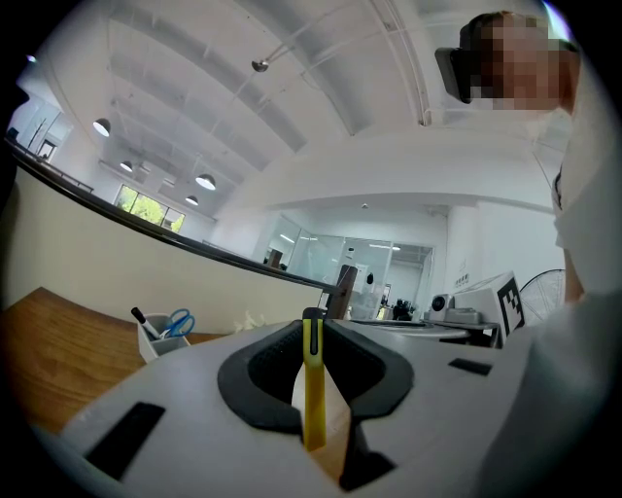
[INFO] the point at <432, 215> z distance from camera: 269 centimetres
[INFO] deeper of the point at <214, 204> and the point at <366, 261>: the point at <214, 204>
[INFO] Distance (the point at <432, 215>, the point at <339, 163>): 242 centimetres
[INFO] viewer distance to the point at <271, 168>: 351 centimetres
